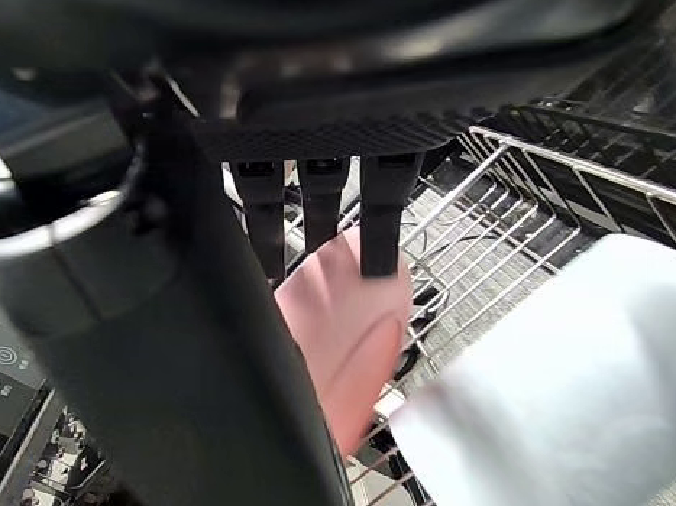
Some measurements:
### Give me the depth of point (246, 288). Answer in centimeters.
about 6.0 centimeters

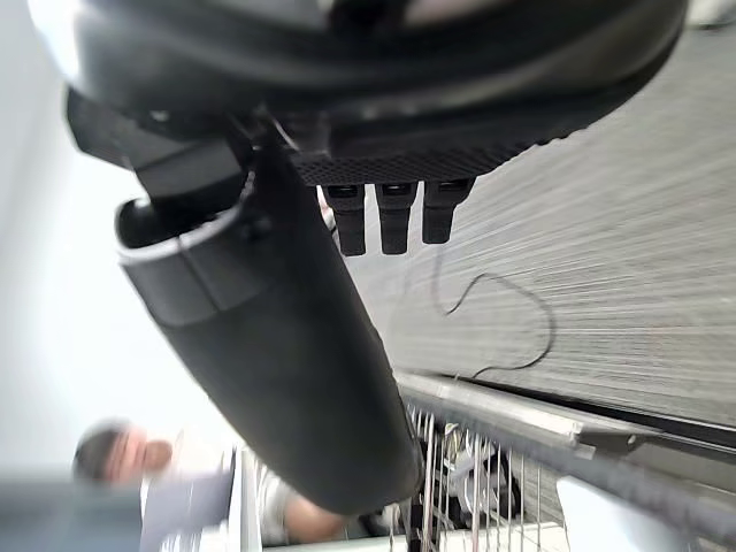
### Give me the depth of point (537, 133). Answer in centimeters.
about 5.3 centimeters

